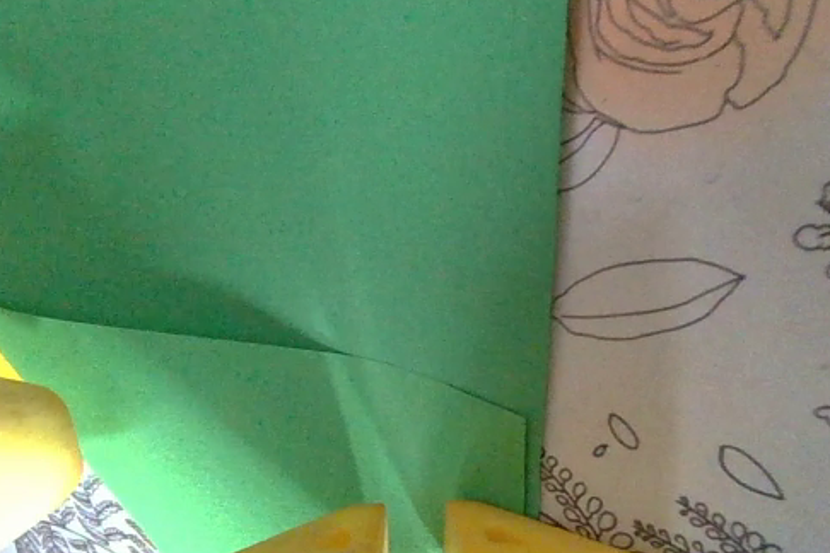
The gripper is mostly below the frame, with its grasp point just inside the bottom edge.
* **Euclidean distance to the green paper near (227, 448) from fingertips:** 3.6 cm.
